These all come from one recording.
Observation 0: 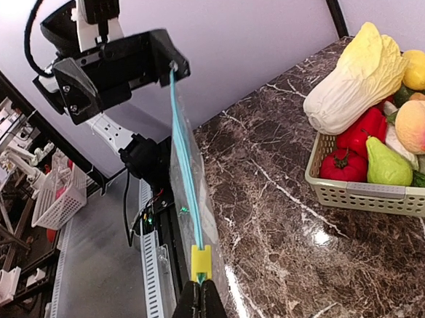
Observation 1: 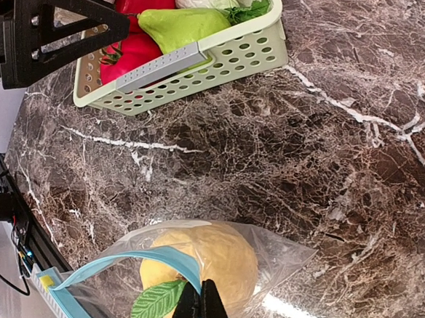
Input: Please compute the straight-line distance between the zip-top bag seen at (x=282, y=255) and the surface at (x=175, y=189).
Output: 123 millimeters.
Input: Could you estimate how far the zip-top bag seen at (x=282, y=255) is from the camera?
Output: 197 millimeters.
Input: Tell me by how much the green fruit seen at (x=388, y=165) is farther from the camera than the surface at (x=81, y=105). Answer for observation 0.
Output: 64 millimeters.
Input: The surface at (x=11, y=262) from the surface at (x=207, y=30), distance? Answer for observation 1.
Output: 622 millimeters.
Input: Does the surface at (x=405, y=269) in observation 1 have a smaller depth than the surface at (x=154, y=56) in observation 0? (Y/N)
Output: Y.
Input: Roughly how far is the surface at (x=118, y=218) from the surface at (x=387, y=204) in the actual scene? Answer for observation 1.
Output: 280 millimeters.
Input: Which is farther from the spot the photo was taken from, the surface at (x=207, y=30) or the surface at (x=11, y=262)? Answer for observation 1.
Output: The surface at (x=11, y=262).
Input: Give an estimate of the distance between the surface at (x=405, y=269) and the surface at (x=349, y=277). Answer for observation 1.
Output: 50 millimeters.
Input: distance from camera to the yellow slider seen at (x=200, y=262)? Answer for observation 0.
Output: 95 millimeters.
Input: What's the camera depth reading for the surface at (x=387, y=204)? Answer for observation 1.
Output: 167 millimeters.
